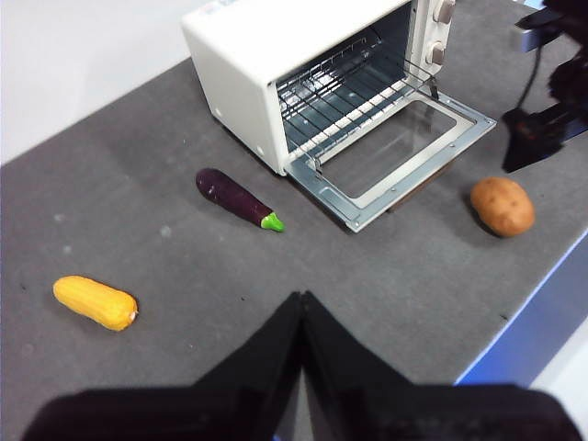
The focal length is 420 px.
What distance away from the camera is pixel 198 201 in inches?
25.98

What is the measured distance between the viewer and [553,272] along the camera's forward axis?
0.539m

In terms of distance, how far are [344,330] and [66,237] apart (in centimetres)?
65.9

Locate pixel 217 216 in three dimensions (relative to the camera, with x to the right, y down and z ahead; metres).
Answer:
(-0.128, -0.008, 0.640)

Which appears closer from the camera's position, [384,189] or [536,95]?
[384,189]

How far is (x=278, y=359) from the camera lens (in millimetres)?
87

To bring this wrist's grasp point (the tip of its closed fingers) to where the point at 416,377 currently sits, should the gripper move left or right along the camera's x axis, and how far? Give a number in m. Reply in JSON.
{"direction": "right", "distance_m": 0.132}

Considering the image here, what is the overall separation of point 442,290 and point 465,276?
38mm

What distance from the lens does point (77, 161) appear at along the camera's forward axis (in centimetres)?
73.7

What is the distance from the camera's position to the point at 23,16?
0.641m

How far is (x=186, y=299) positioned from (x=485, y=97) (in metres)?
0.595

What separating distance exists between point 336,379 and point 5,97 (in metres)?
0.824

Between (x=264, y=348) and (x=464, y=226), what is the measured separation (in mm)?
551

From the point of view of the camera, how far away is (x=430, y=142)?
674mm

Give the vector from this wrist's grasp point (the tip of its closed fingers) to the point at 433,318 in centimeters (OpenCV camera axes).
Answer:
(16.3, 9.1, 39.4)

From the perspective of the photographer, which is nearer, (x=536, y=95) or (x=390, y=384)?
(x=390, y=384)

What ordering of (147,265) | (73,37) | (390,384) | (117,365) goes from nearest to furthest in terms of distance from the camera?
1. (390,384)
2. (117,365)
3. (147,265)
4. (73,37)

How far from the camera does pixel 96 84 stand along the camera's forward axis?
0.789 metres

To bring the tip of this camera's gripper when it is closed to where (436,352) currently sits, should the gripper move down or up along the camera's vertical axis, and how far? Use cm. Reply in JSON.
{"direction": "down", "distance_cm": 12.5}

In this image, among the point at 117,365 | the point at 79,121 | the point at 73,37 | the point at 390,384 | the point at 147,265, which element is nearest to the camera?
the point at 390,384

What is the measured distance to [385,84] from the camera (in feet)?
2.398

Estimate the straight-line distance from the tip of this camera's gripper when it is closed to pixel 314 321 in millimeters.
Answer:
17

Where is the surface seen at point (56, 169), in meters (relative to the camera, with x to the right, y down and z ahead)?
(-0.426, -0.090, 0.732)

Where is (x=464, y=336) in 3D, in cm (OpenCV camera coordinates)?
(19.5, 13.8, 50.1)

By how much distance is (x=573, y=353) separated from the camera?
482mm

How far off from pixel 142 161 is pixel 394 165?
42.6 cm

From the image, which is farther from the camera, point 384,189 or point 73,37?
point 73,37
